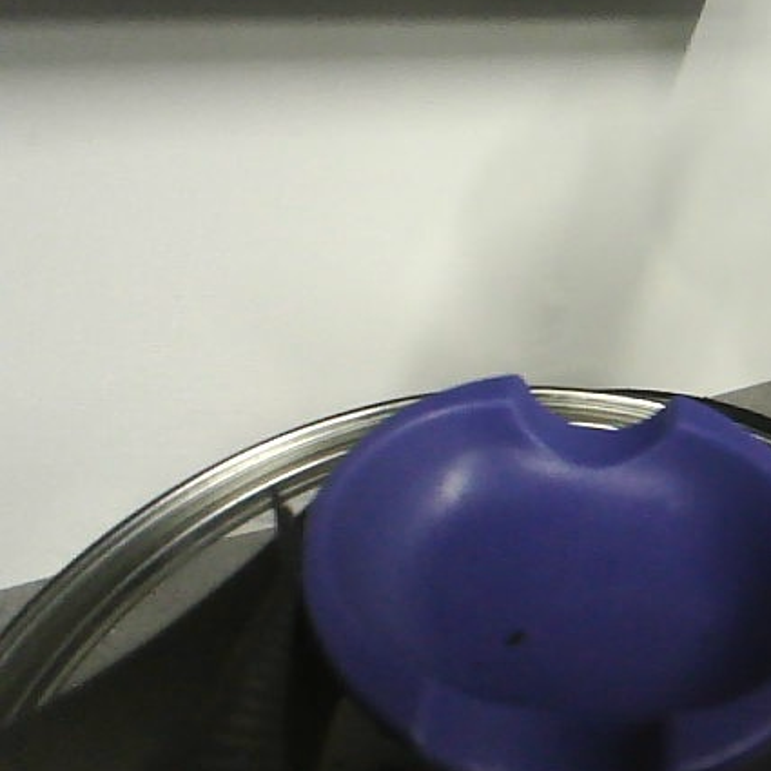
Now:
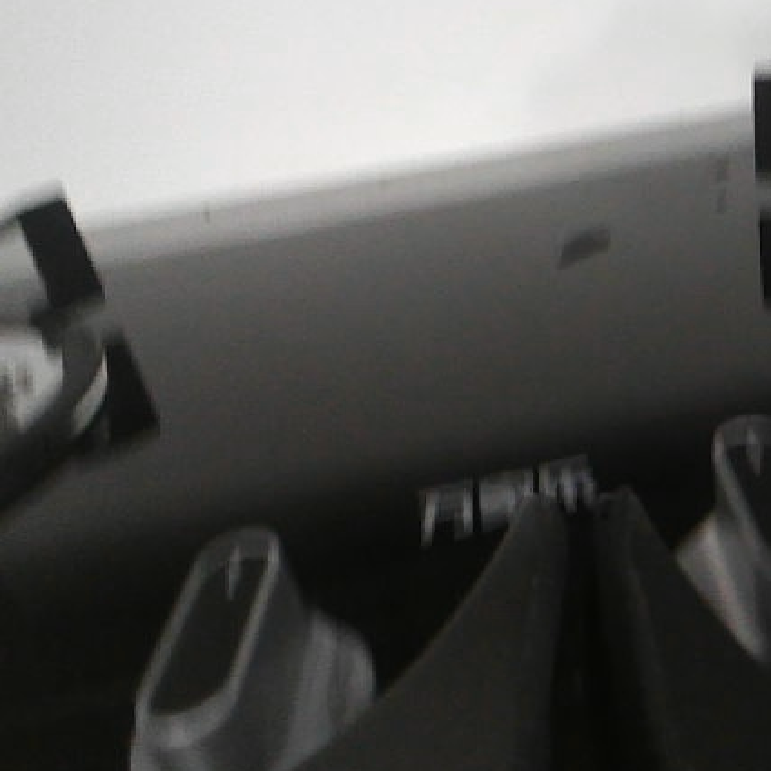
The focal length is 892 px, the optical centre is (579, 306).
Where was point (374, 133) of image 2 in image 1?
out of view
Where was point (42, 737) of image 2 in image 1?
out of view
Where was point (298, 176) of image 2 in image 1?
out of view
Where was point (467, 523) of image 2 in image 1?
out of view
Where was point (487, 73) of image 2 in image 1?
[78, 502]
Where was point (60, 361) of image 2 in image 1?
out of view
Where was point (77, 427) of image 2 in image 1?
out of view
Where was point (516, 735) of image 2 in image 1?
on the gripper
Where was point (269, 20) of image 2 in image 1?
out of view
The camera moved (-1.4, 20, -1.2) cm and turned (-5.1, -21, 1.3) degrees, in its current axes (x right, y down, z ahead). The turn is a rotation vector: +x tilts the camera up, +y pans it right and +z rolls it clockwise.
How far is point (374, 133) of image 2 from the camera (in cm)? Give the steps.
Same point in image 1: out of view, so can't triangulate
Depth ≈ 54.4 cm
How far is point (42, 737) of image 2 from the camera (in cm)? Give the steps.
Same point in image 1: out of view, so can't triangulate
Depth ≈ 18.7 cm
